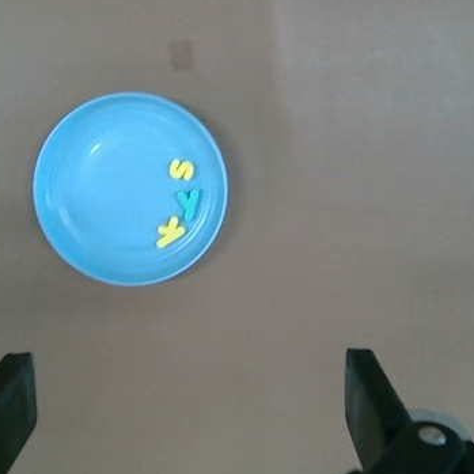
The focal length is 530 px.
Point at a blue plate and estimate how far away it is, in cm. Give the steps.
Position in the image: (93, 192)
Edges: (33, 189), (227, 189)
Size in pixels = 227 - 33 = 194 px
True size ≈ 19.8 cm
Depth = focal length · true size / size in pixels = 530 · 19.8 / 194 = 54.1 cm
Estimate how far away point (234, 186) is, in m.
0.565
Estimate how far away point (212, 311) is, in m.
0.575
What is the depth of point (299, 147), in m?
0.563
